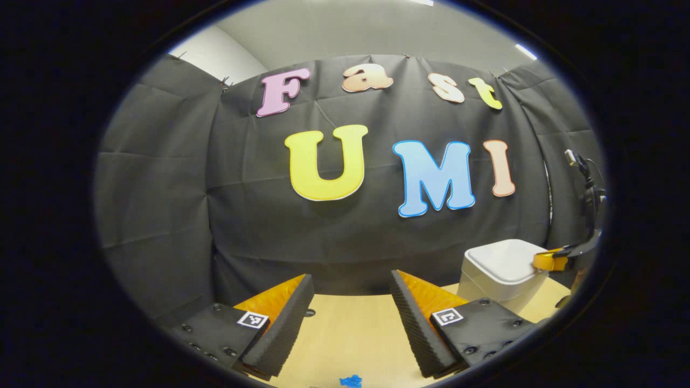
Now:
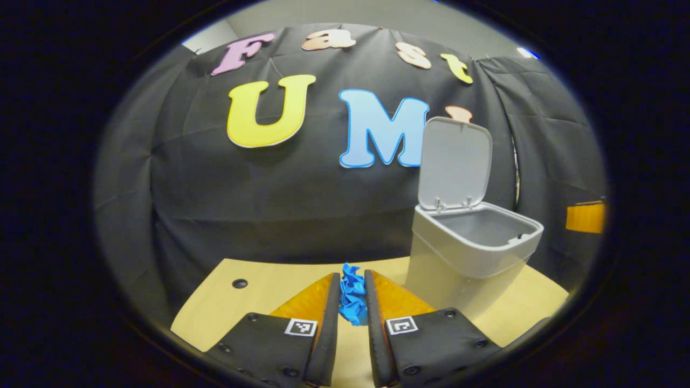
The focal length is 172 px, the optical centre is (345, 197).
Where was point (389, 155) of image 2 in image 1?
[439, 202]
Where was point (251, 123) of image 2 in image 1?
[314, 176]
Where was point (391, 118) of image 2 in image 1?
[439, 166]
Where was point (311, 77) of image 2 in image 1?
[363, 128]
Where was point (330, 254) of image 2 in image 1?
[387, 286]
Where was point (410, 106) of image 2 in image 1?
[454, 151]
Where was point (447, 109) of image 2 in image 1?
[485, 144]
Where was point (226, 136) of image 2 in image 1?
[290, 187]
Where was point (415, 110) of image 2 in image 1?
[459, 154]
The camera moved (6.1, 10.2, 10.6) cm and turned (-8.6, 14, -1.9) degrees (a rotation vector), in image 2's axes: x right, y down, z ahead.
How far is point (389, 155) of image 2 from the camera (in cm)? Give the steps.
Match in image 1: (439, 202)
Lens distortion: too large to triangulate
Depth ≈ 60.3 cm
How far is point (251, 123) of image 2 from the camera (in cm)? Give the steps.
Match in image 1: (314, 176)
Lens distortion: too large to triangulate
Depth ≈ 49.1 cm
